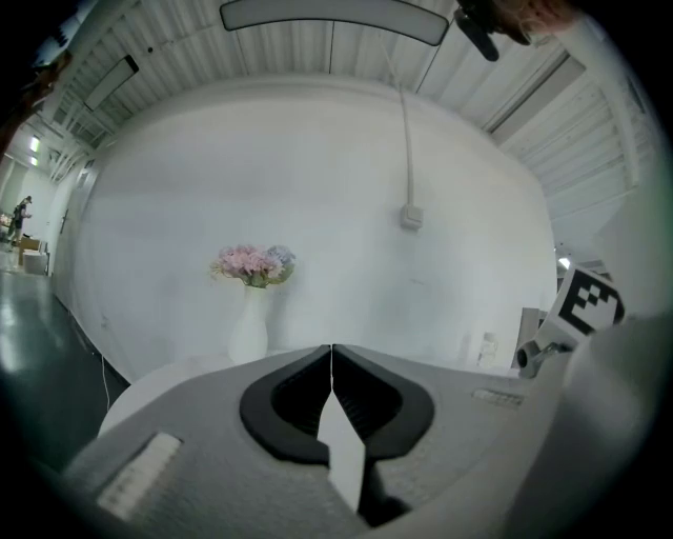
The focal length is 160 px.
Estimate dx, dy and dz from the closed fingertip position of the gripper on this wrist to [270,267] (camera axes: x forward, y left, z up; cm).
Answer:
(23.2, 14.4, 5.1)

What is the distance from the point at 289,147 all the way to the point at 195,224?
574mm

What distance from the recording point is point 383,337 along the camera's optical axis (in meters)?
0.58

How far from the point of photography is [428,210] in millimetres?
661

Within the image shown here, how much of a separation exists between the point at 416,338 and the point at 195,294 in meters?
0.95

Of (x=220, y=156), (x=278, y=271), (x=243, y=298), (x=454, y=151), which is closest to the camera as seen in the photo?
(x=278, y=271)

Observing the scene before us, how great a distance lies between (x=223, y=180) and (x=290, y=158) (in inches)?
13.30

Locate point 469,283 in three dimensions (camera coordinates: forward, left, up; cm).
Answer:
(63.3, -67.3, -8.3)

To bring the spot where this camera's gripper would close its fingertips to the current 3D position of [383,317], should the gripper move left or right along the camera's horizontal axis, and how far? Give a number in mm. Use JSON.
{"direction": "right", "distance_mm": 193}

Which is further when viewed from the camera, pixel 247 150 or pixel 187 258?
pixel 247 150

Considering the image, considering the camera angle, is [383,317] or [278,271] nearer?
[278,271]

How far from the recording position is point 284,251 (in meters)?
0.37

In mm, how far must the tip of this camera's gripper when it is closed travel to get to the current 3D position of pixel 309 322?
493

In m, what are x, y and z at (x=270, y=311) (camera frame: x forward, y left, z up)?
(0.565, 0.229, -0.167)

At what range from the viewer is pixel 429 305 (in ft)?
1.99

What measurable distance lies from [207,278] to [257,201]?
0.38 meters

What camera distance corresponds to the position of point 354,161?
0.66m

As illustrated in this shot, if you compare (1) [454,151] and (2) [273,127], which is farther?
(1) [454,151]

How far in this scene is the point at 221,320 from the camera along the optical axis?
544 millimetres

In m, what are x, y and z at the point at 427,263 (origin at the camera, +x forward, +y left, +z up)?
(0.628, -0.414, 0.013)

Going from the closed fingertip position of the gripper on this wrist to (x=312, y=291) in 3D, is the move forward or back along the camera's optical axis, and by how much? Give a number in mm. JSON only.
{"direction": "forward", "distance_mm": 475}

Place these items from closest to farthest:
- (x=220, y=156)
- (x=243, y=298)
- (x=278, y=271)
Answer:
(x=278, y=271)
(x=243, y=298)
(x=220, y=156)

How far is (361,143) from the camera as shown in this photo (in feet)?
2.24

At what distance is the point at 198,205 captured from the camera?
593 millimetres

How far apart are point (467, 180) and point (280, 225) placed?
1083 mm

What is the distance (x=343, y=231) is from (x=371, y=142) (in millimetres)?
530

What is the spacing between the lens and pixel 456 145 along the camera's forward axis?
2.462ft
